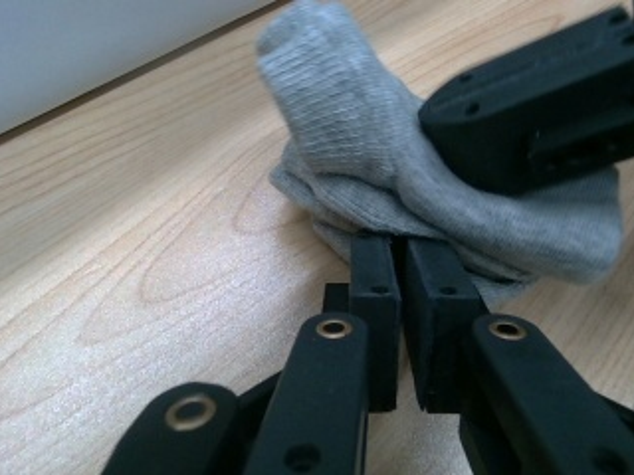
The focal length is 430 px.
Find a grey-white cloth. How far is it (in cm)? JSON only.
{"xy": [363, 173], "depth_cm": 8.2}
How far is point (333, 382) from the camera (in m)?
0.054
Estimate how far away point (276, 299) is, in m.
0.109
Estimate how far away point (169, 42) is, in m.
0.145
